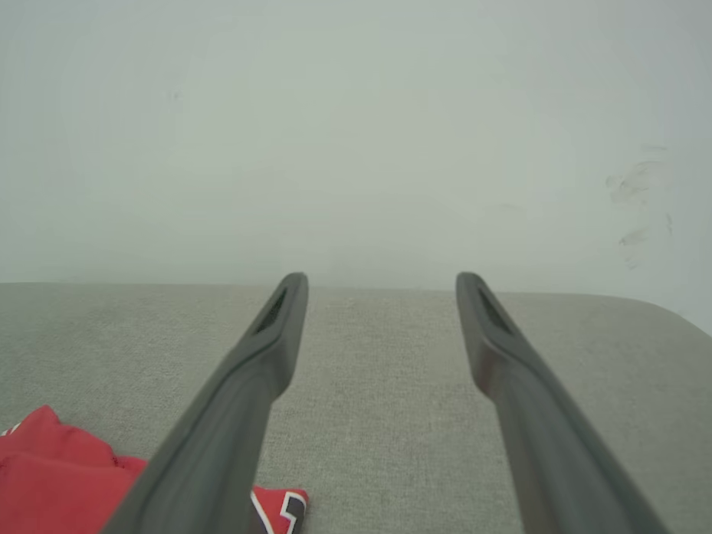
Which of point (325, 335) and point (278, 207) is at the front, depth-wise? Pretty sure it's point (325, 335).
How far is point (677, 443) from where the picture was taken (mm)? That's 254mm.
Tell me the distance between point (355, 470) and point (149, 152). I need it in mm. That's roughly 652mm.
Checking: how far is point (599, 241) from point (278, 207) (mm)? It comes to 549mm.
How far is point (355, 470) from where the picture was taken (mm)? Somewhere near 248mm.
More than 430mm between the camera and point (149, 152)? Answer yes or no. yes
